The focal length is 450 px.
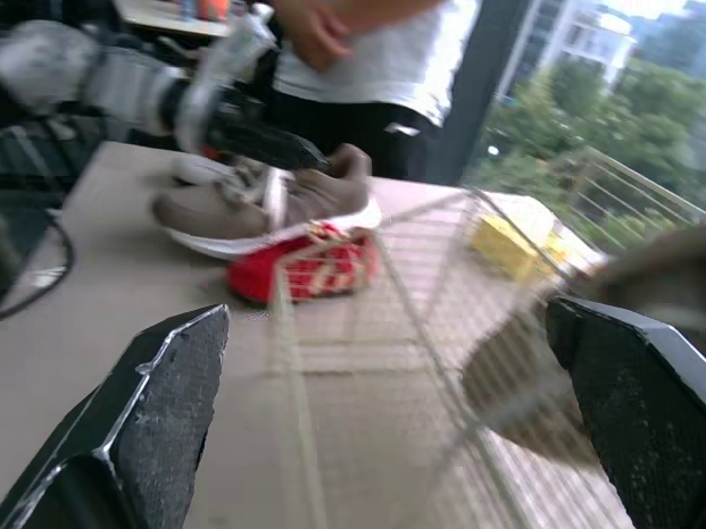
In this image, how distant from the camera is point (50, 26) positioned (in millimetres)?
332

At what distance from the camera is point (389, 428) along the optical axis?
0.334 meters

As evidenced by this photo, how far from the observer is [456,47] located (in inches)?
32.77

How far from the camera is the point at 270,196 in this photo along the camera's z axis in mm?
450

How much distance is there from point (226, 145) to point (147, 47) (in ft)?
0.384

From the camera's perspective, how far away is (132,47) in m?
0.356

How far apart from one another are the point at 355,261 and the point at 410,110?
19.95 inches

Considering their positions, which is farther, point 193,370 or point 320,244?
point 320,244

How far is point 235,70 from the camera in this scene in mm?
341

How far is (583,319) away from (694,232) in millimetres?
116

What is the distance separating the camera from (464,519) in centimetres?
28.6

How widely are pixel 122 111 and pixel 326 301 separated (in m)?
0.238

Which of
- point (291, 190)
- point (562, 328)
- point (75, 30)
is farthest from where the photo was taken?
point (291, 190)

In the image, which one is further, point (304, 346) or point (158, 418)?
point (304, 346)

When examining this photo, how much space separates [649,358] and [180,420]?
0.255ft

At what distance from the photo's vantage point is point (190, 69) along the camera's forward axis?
1.204ft

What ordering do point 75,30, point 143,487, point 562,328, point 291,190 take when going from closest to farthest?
point 143,487, point 562,328, point 75,30, point 291,190

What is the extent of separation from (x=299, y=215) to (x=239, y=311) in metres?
0.123

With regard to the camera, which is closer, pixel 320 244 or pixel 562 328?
pixel 562 328

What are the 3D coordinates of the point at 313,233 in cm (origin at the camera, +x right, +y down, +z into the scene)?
(-3.8, -2.9, 42.1)

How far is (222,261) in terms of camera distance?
1.496 ft

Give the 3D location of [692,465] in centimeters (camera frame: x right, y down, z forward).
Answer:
(4.8, 2.8, 6.2)

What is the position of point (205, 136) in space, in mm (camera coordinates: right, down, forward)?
(-115, -99, 343)
